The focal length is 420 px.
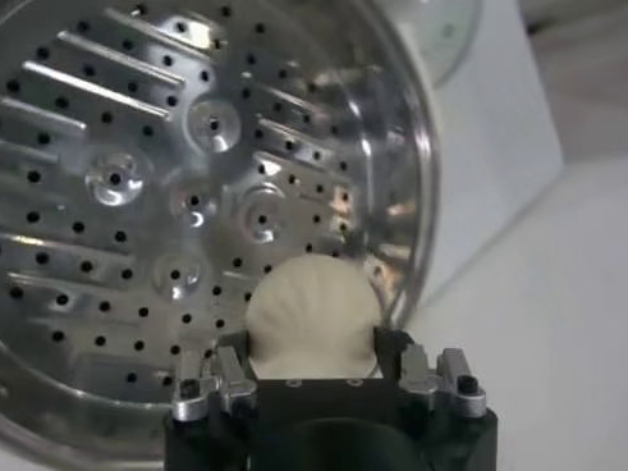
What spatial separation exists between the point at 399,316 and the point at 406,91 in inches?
5.81

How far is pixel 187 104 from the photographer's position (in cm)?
27.3

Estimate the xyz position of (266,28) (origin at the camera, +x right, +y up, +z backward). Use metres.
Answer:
(-0.033, 0.141, -0.289)

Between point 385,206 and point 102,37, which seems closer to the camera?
point 102,37

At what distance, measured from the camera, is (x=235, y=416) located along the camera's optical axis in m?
0.14

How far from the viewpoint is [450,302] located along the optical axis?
56.7 centimetres

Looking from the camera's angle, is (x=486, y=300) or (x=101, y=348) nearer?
(x=101, y=348)

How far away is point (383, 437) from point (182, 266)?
19.5cm

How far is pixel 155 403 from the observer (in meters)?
0.28

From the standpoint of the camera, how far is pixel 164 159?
269 millimetres

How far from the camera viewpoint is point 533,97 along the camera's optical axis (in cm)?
63.1

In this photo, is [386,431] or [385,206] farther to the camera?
[385,206]

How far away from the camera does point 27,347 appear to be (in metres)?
0.24

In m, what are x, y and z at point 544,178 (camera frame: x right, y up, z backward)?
(0.352, 0.087, -0.662)

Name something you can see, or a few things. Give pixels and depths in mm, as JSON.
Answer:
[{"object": "perforated tray", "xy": [114, 179], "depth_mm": 257}]

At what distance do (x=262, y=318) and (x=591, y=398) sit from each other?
330 millimetres

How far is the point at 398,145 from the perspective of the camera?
0.30m

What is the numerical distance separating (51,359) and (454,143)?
1.677 ft
